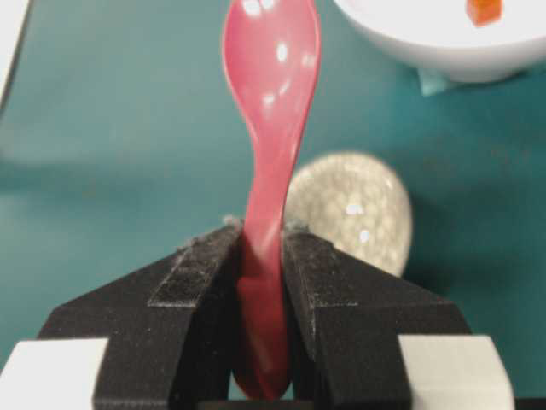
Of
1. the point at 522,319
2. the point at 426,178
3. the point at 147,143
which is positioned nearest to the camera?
the point at 522,319

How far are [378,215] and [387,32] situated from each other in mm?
83

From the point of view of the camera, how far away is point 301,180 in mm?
275

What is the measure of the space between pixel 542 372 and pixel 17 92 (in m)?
0.391

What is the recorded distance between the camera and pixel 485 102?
0.973 feet

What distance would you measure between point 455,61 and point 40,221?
0.866 ft

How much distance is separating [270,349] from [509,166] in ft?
0.623

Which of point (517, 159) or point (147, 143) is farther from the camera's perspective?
point (147, 143)

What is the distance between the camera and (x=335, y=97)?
1.075 ft

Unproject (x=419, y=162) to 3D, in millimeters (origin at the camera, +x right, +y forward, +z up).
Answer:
(81, 293, 27)

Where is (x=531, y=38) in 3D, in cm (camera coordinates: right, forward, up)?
(10.7, 22.4, 7.1)

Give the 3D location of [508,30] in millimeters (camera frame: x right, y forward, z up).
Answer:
(131, 299, 99)

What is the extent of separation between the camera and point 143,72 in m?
0.388

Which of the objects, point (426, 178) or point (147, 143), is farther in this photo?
point (147, 143)

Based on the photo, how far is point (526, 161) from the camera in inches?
10.82

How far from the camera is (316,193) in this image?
277mm

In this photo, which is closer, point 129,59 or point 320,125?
point 320,125

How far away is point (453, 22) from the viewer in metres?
0.313

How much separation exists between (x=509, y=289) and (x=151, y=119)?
239mm

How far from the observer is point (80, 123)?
0.385m

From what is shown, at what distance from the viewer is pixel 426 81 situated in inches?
12.22

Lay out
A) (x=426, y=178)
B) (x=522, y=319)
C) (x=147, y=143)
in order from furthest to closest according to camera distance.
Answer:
(x=147, y=143) → (x=426, y=178) → (x=522, y=319)

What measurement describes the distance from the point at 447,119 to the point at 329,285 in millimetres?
228
